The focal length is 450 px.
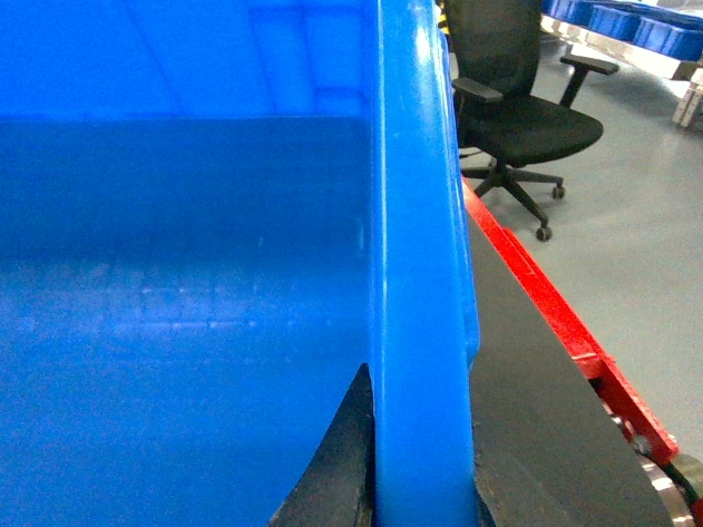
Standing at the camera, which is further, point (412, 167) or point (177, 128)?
point (177, 128)

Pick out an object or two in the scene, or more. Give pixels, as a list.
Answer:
- metal rack [627, 49]
- black office chair [509, 108]
- roller [697, 474]

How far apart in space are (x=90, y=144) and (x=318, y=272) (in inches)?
7.47

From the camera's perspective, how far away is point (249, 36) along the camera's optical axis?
250mm

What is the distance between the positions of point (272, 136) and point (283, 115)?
0.058 feet

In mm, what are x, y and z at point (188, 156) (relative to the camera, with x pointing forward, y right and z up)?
(304, -109, 72)

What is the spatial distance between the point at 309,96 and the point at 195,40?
7.3 cm

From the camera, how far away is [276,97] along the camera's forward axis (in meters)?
0.29

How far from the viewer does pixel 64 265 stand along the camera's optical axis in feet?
0.91

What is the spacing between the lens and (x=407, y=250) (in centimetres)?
8.3

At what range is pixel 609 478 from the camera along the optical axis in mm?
338

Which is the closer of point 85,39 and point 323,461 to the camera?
point 323,461

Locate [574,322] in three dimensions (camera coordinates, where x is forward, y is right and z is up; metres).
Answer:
(0.470, 0.237, -0.063)

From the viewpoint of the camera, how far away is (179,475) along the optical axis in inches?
8.57

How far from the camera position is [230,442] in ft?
0.73

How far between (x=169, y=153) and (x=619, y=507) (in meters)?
0.41

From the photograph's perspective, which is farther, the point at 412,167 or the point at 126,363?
the point at 126,363

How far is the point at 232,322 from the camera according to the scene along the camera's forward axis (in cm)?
25.2
